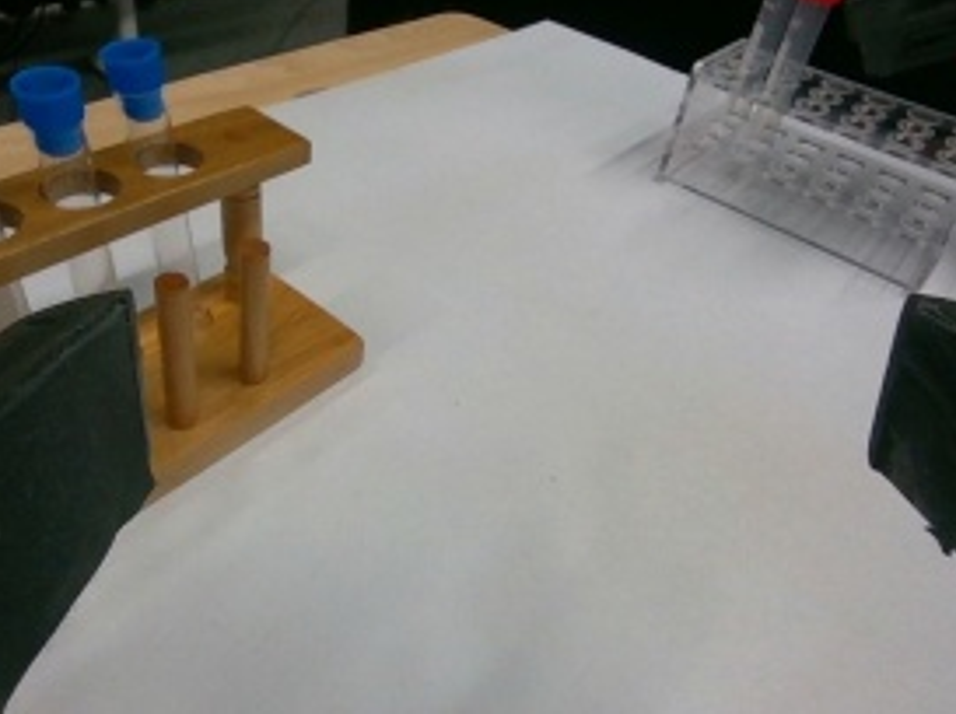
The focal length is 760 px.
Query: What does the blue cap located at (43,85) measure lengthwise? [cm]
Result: 2.2 centimeters.
